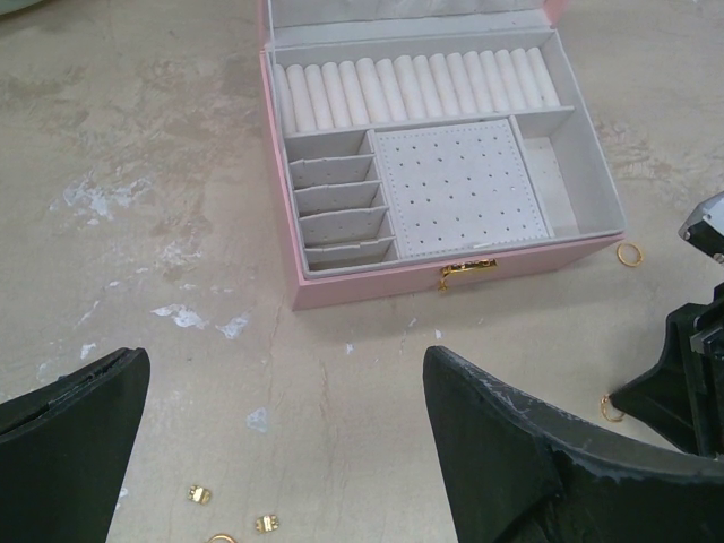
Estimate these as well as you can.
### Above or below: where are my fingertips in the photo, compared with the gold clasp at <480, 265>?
The fingertips appear below the gold clasp at <480, 265> in the photo.

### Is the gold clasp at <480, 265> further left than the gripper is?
No

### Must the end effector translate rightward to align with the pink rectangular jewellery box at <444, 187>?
Yes

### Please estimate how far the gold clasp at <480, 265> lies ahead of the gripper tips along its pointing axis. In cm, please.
Roughly 13.9 centimetres ahead of the tips.

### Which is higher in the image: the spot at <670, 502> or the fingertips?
In the image, the fingertips appear higher than the spot at <670, 502>.

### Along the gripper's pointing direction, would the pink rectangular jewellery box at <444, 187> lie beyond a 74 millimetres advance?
Yes

